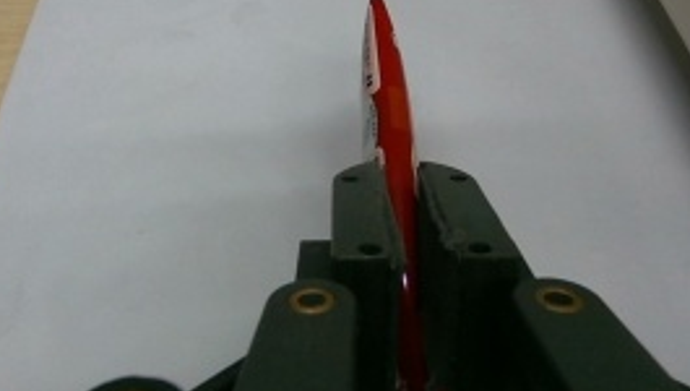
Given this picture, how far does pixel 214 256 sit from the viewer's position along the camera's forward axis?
0.443 ft

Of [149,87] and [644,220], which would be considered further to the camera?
[149,87]

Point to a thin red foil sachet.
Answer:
(389, 105)

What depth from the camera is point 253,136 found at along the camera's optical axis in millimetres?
155

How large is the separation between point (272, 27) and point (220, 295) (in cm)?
9.1

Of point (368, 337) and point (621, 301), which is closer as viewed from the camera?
point (368, 337)

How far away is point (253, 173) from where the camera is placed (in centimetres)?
14.8

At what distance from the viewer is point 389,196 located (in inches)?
3.75

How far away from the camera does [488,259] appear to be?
0.076m

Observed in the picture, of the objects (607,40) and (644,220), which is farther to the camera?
(607,40)

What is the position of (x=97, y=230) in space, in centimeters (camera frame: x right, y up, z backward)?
(-6.0, -0.8, -13.8)

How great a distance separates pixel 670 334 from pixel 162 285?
11.5cm

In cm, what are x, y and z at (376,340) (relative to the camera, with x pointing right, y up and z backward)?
(0.4, -2.0, -7.9)

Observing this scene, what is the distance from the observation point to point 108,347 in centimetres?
12.3

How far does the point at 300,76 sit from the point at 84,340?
91mm

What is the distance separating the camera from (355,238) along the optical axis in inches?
3.19

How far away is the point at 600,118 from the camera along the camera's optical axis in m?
0.161
